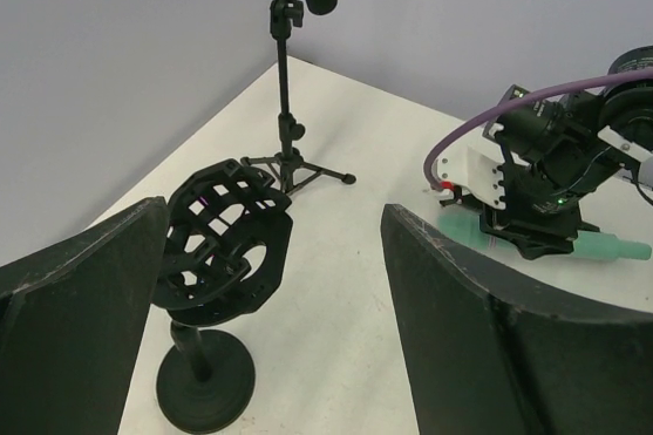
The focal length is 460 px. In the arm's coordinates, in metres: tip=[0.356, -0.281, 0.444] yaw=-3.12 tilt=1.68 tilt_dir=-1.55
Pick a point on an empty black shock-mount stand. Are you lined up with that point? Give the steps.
Empty black shock-mount stand: at (222, 260)
Going straight down, the gripper lands: below the picture
Offset right in the picture ≈ -0.041 m
Offset up in the picture ≈ 0.065 m
Picture right, in the arm's axes = (cos(yaw), sin(yaw)) = (cos(-3.12), sin(-3.12)) = (-1.000, -0.022)
Picture up, in the arm's axes = (-sin(yaw), cos(yaw)) = (0.022, -1.000)
Move = offset right × picture right + offset up × picture up = -0.041 × (-1.000, -0.022) + 0.065 × (0.022, -1.000) = (0.042, -0.064) m
Target = tip + move = (0.356, -0.281) + (0.042, -0.064) = (0.398, -0.345) m
Distance to move = √(0.042² + (-0.064)²) = 0.077 m
Lined up (within 0.02 m)? 0.077 ≥ 0.02, so no
